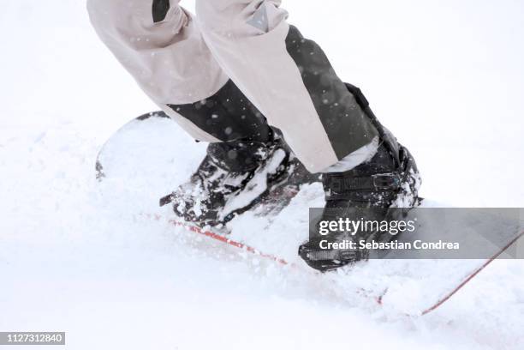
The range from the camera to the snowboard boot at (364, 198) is 1.44 metres.
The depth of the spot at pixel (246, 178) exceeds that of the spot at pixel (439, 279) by 0.37 metres.
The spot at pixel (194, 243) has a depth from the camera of 1.71 metres.
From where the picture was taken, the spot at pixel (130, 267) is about 1.55 metres away.
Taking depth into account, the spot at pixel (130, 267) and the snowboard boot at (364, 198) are 0.56 metres apart.
